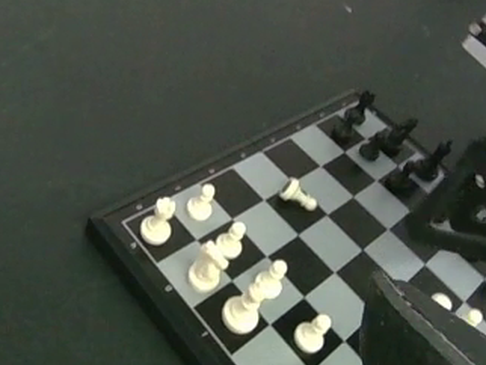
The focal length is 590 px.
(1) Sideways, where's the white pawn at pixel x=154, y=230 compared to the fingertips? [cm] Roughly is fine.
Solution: That's 1 centimetre to the left.
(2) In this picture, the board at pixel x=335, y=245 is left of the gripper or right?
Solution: From what I can see, right.
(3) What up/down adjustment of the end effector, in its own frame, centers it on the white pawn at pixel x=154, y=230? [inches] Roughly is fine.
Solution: Go 6 inches down.
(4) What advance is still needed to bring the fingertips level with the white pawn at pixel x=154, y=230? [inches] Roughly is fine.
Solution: It's 8 inches.
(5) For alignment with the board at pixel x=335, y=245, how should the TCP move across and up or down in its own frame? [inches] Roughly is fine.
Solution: Go 4 inches right and 7 inches down.
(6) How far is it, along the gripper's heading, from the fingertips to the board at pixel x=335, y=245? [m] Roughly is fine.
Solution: Close to 0.23 metres.
